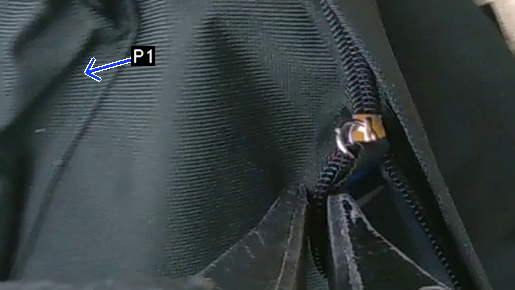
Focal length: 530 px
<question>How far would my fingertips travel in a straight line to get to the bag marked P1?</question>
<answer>85 mm</answer>
